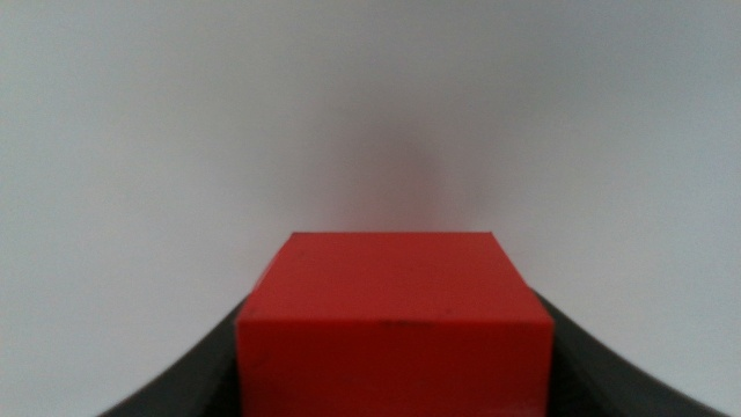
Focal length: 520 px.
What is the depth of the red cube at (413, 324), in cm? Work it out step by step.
Actual size ≈ 5.4 cm
Endpoints: (236, 324), (552, 324)
Apparent size = 552 - 236 = 316 px
Depth = focal length * actual size / apparent size = 520 * 5.4 / 316 = 8.9 cm
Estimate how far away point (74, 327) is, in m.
0.167
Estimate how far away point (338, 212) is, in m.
0.157
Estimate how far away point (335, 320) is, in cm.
8.9
